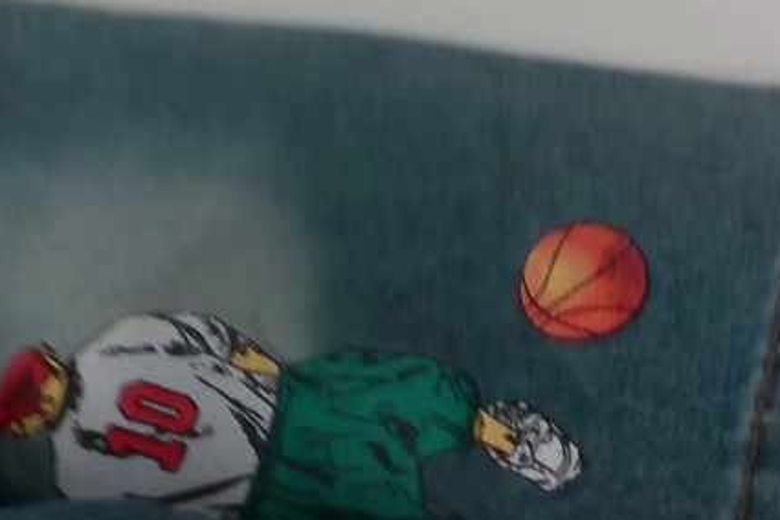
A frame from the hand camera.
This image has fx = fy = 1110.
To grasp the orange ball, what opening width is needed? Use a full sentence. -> From the image, the width of the orange ball is estimated at 2.7 centimeters.
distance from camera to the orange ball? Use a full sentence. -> The orange ball is at a depth of 24.5 centimeters.
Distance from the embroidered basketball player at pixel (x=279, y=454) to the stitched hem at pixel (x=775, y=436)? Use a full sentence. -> The stitched hem and the embroidered basketball player are 10.9 centimeters apart.
